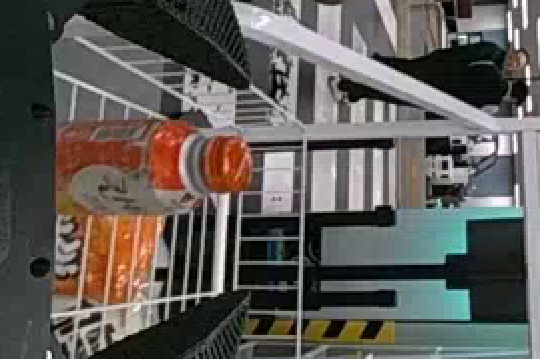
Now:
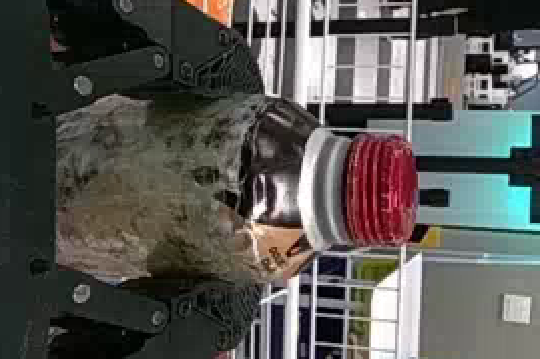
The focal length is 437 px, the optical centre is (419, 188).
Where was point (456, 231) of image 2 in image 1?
[410, 327]
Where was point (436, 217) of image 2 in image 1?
[388, 315]
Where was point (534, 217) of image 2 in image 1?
[473, 317]
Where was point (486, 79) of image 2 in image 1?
[446, 160]
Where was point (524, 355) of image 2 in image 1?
out of view
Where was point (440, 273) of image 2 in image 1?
out of view
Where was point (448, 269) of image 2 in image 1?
out of view
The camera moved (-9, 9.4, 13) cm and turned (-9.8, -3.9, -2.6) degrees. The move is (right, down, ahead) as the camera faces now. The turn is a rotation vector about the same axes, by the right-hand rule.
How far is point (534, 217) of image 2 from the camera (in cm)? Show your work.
In image 1: (473, 317)
Lens distortion: small
Corrected for the turn = (473, 317) rotated by (9.8, 3.9, 2.6) degrees = (497, 243)
Shift in x = 497 - 534 = -37 px
Pixels from centre = 497 - 419 = 78 px
Depth = (focal length * move right - pixels from centre * move ahead) / shift = (437 * (-9) - 78 * 13) / (-37) = (-3933 - 1014) / (-37) = -4947 / (-37) = 133.7 cm
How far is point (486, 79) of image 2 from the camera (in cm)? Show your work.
In image 1: (446, 160)
Lens distortion: small
Corrected for the turn = (446, 160) rotated by (9.8, 3.9, 2.6) degrees = (480, 85)
Shift in x = 480 - 486 = -6 px, too small to triangulate
Depth: about 811.4 cm
